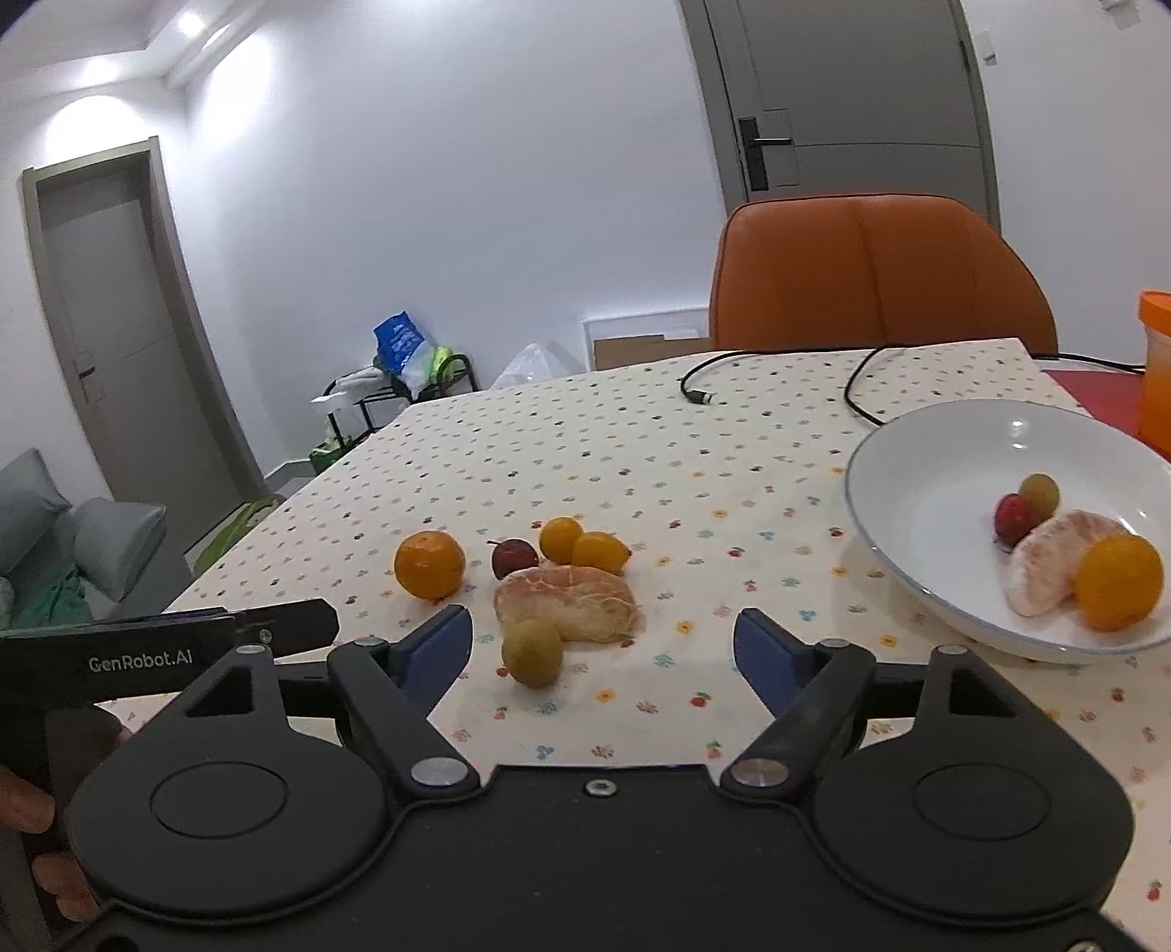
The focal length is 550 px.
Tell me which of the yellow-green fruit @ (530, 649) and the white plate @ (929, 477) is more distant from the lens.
white plate

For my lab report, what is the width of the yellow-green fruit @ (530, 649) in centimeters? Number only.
2.6

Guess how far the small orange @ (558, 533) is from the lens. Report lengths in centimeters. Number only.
28.6

